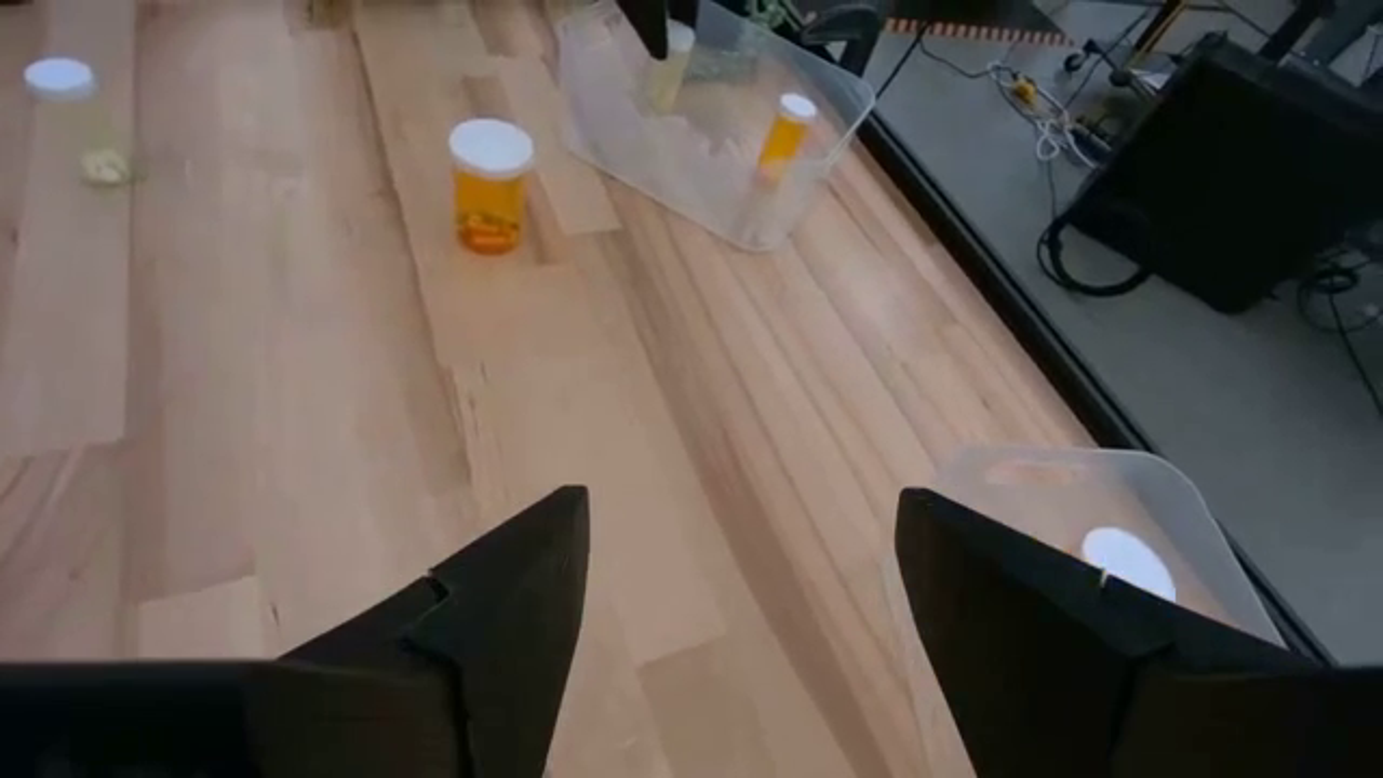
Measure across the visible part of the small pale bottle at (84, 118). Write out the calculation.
Physical size ≈ 8.5 cm
Endpoints: (48, 59), (123, 183)
Size in the image = √((123 − 48)² + (183 − 59)²) = 145 px
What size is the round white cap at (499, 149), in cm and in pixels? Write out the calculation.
Physical size ≈ 4.4 cm
Endpoints: (450, 149), (532, 149)
Size in the image = 532 − 450 = 82 px
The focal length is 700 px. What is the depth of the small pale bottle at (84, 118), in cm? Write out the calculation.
Distance from the camera = focal length × physical size / size in the image = 700 × 8.5 / 145 = 41.0 cm
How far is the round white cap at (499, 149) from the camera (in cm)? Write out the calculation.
Distance from the camera = focal length × physical size / size in the image = 700 × 4.4 / 82 = 37.6 cm
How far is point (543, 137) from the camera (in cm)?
50.7
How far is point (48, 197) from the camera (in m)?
0.373
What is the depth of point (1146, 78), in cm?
253.5
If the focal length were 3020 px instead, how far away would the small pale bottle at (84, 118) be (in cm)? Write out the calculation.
Distance from the camera = focal length × physical size / size in the image = 3020 × 8.5 / 145 = 177.0 cm
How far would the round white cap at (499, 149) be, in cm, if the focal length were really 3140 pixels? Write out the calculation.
Distance from the camera = focal length × physical size / size in the image = 3140 × 4.4 / 82 = 168.5 cm
